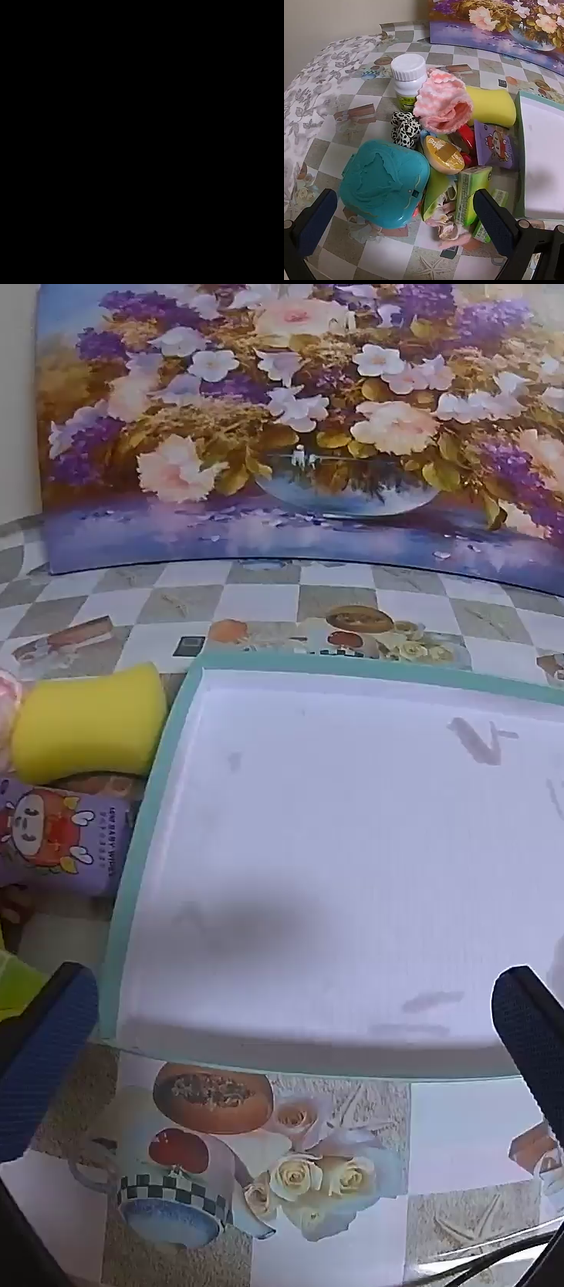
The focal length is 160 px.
[request] Compared with the worktop near <358, 100>, is the teal plastic case near <383, 181> farther from the camera? Yes or no?
[reply] no
[request] Compared with the yellow sponge near <491, 106>, is the grey leaf-print cloth near <301, 111> farther from the camera? Yes or no?
[reply] yes
[request] Compared with the green tissue pack near <470, 189>, is the white bottle near <409, 77> farther from the camera? Yes or no?
[reply] yes
[request] Compared with the round yellow-lidded cup near <444, 154>, is the purple wipes packet near <496, 147> farther from the camera? Yes or no?
[reply] yes
[request] Compared with the spot at <515, 95>, is the spot at <514, 162> farther from the camera? Yes or no?
[reply] no
[request] Compared with the black-and-white spotted scrunchie near <404, 132>, is the spot at <466, 50> farther from the camera? Yes or no?
[reply] yes
